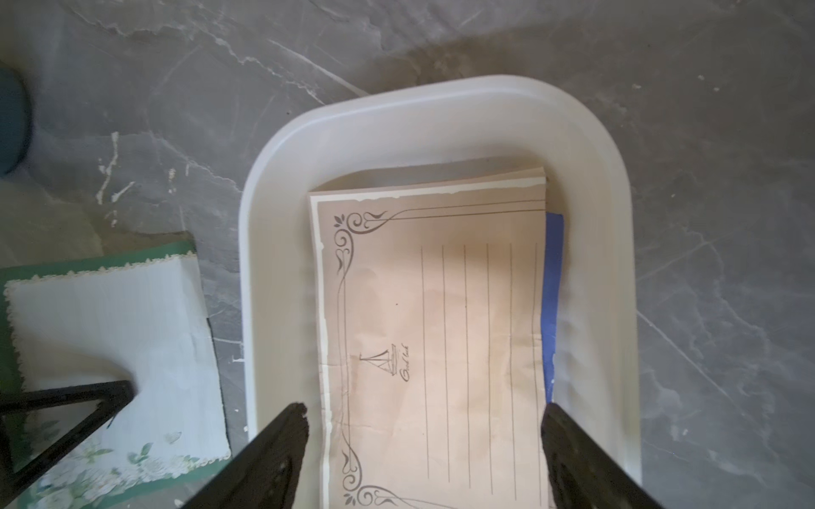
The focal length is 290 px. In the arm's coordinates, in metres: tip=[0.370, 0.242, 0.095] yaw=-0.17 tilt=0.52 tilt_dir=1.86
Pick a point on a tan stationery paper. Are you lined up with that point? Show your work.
Tan stationery paper: at (440, 309)
Going straight down, the gripper lands at: (449, 348)
Offset right in the picture: about -0.006 m
Offset up in the picture: about 0.021 m
Picture right, in the arm's axes = (cos(yaw), sin(yaw)) = (cos(-0.17), sin(-0.17)) = (0.986, -0.169)
Picture up, in the arm's axes = (-sin(yaw), cos(yaw)) = (0.169, 0.986)
Move = offset right * picture right + offset up * picture up = -0.006 * (0.986, -0.169) + 0.021 * (0.169, 0.986) = (-0.002, 0.022) m
Goal = tip + move = (0.370, 0.242) + (-0.002, 0.022) = (0.368, 0.264) m
Distance to move = sqrt((-0.002)^2 + 0.022^2) = 0.022 m
Lined up (within 0.02 m)? 0.022 >= 0.02, so no
